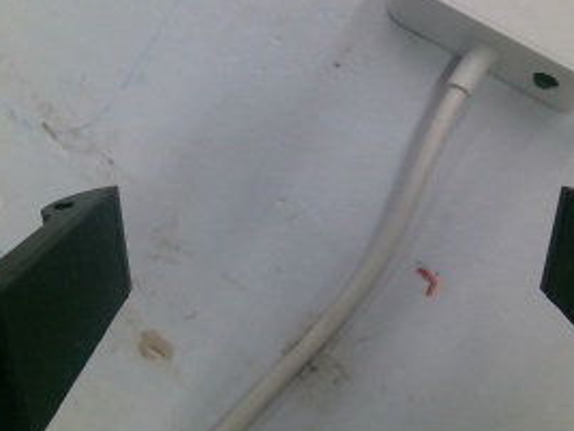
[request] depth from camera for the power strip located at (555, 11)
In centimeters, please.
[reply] 15.1 centimetres.
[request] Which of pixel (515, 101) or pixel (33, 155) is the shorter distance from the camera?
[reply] Pixel (515, 101).
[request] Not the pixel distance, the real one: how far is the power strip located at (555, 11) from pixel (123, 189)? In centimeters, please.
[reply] 17.6 centimetres.
